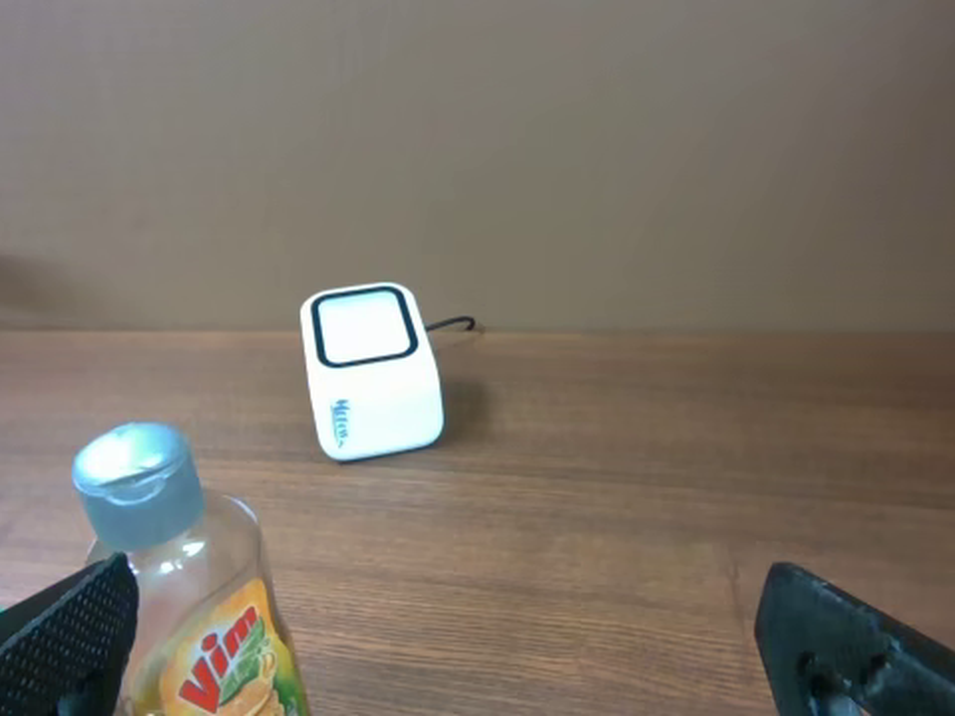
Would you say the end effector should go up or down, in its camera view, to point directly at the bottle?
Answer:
down
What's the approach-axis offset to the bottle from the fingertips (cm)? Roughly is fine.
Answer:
6
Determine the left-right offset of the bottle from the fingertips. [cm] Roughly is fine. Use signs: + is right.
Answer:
-7
